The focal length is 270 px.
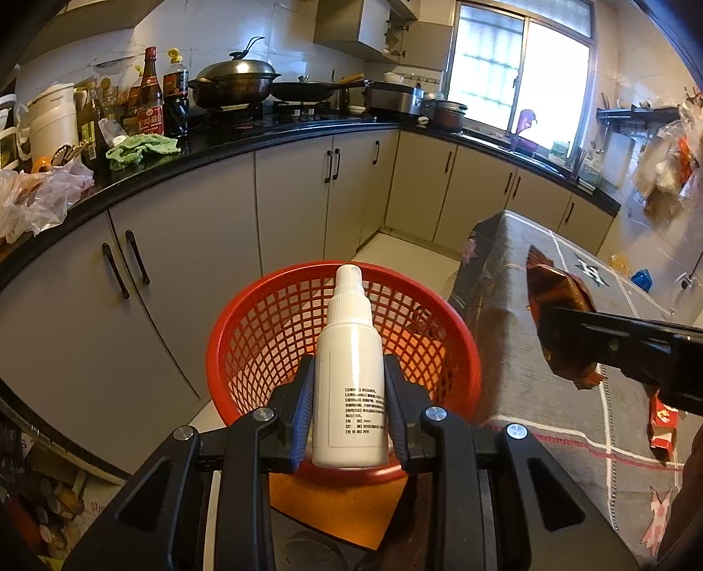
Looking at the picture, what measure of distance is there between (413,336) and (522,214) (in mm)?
1488

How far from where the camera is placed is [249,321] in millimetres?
230

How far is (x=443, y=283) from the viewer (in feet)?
4.90

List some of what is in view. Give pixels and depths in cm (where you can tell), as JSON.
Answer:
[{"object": "packet", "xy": [558, 302]}, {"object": "red mesh basket", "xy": [263, 325]}, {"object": "white spray bottle", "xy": [349, 387], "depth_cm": 9.6}]

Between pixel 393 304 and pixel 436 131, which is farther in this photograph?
pixel 436 131

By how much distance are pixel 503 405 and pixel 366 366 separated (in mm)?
137

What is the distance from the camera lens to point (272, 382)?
260 mm

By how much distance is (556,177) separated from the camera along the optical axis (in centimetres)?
108.1

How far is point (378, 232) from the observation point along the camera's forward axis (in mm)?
1843

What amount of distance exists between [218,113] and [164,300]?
65.5cm

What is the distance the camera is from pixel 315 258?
115.2 cm

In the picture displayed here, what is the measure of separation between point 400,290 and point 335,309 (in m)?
0.15

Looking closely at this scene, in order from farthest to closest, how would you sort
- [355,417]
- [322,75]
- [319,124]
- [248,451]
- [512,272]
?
[322,75]
[319,124]
[512,272]
[355,417]
[248,451]

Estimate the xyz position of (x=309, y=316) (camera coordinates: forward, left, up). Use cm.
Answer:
(29.1, 4.4, -2.6)

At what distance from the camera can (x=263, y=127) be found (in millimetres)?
651

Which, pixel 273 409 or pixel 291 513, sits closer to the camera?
pixel 273 409

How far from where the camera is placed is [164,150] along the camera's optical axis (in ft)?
1.40

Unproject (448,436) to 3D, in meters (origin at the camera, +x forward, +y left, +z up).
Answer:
(0.066, -0.028, -0.042)
